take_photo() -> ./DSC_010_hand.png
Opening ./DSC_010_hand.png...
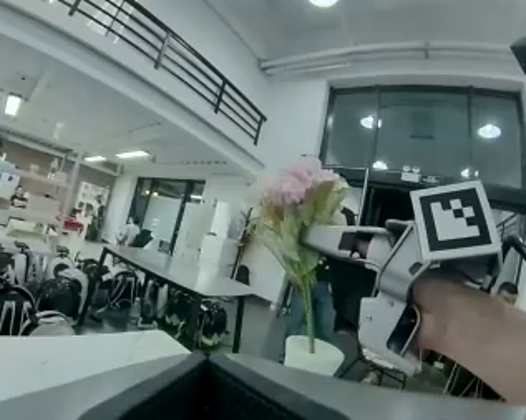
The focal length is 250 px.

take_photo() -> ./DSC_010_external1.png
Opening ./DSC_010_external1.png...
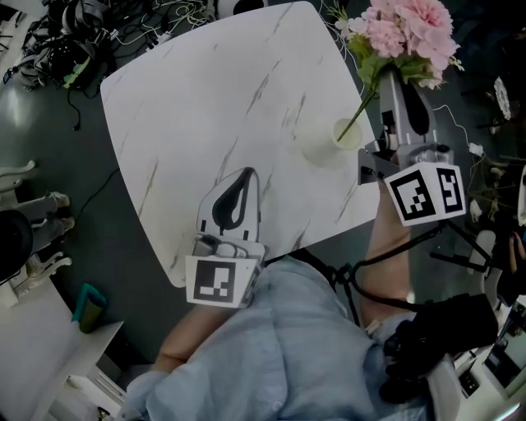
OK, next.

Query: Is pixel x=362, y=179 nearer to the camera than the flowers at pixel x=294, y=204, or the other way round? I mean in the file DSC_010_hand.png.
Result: The flowers at pixel x=294, y=204.
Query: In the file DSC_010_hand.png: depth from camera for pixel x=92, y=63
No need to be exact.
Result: 2.1 m.
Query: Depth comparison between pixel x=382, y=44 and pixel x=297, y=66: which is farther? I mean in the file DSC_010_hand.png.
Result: Pixel x=297, y=66.
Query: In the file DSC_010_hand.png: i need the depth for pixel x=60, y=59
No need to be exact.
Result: 1.8 m.
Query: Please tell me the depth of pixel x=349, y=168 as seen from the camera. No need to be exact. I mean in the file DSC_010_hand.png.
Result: 4.4 m.
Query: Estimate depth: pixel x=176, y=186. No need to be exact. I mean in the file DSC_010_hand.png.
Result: 5.5 m.
